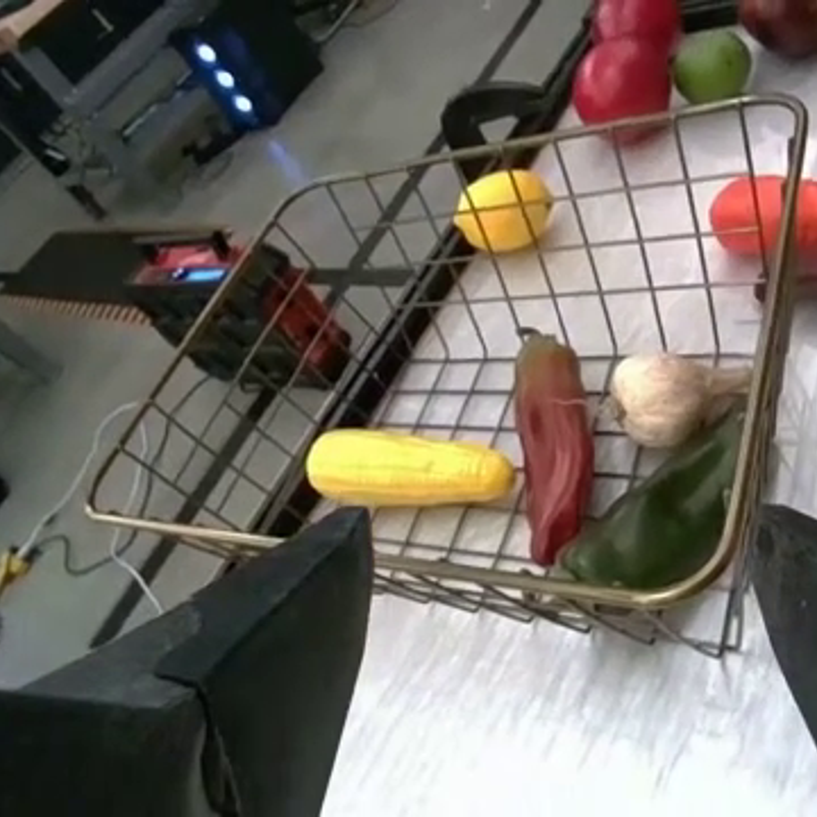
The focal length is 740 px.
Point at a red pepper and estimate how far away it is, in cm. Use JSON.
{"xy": [548, 457], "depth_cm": 34.1}
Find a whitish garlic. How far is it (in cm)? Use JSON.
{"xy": [661, 396], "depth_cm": 32.9}
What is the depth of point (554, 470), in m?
0.334
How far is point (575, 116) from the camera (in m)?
0.590
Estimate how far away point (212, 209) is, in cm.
307.5
